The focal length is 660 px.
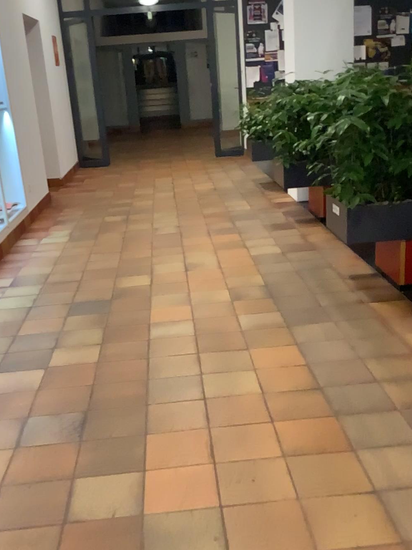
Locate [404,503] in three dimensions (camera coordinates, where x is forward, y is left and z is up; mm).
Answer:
(2040, -616, -710)

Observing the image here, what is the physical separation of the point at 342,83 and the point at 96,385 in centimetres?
226

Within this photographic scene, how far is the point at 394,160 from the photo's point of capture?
3.66 metres

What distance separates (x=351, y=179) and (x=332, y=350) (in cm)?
105

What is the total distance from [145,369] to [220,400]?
1.62 feet

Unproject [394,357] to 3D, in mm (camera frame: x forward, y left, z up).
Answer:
(3077, -883, -384)

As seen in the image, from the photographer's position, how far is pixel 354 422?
254 centimetres

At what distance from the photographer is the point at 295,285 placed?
13.6ft

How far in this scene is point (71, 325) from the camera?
12.3 ft

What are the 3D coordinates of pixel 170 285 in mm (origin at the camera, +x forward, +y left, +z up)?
(4307, 231, -69)

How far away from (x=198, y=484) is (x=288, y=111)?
2616 millimetres

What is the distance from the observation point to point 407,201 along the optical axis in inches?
150

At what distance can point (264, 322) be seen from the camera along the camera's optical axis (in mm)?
3598

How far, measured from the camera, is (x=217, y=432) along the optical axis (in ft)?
8.33

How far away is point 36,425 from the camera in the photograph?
267 centimetres

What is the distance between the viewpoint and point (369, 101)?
3665 mm
